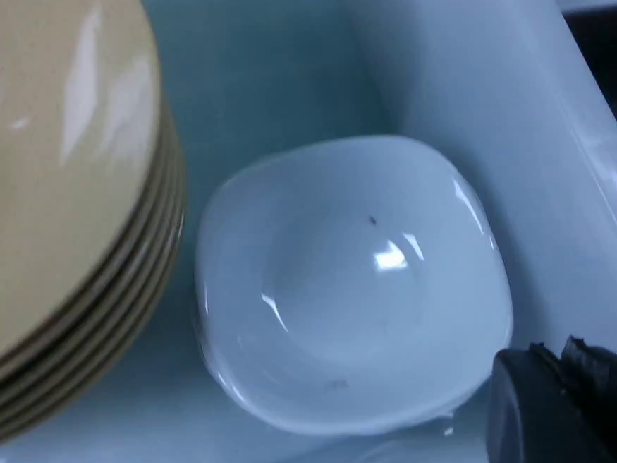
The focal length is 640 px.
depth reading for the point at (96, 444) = 32 centimeters
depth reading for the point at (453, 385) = 26 centimeters
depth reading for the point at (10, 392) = 19 centimeters
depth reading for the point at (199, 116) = 39 centimeters
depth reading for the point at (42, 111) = 28 centimeters
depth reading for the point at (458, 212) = 28 centimeters
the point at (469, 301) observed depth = 27 centimeters
